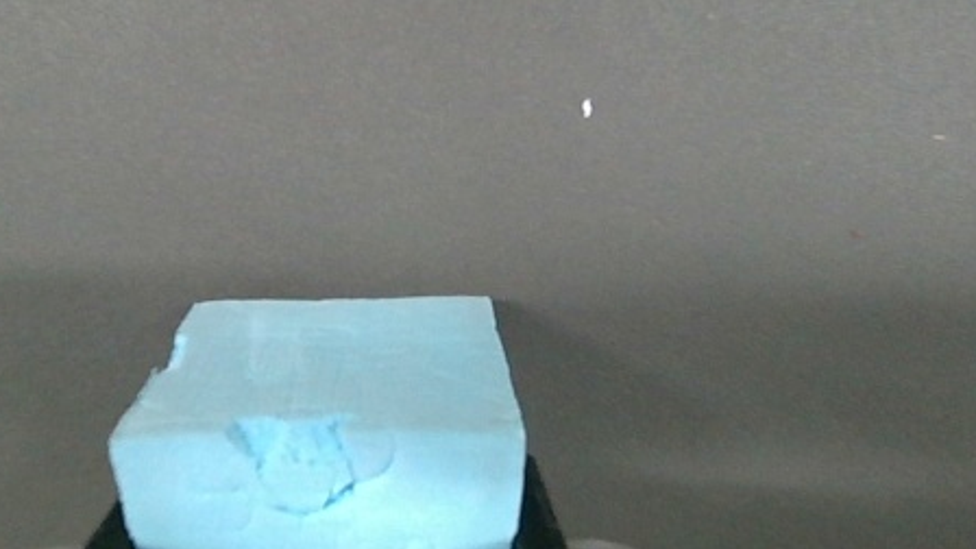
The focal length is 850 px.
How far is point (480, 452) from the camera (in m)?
0.124
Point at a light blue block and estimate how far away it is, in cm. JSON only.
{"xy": [316, 465], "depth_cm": 12.5}
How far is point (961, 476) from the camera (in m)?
0.190
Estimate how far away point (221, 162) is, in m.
0.185
